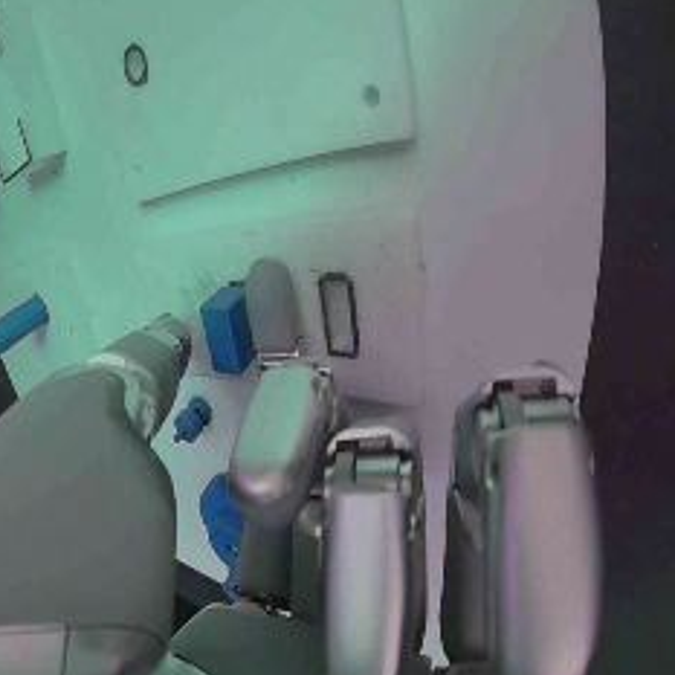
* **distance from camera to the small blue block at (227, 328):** 0.127 m
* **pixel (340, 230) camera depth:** 0.121 m
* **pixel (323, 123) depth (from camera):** 0.108 m
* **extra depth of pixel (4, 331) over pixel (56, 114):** 0.022 m
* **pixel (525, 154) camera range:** 0.102 m
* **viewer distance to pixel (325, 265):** 0.127 m
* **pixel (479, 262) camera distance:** 0.117 m
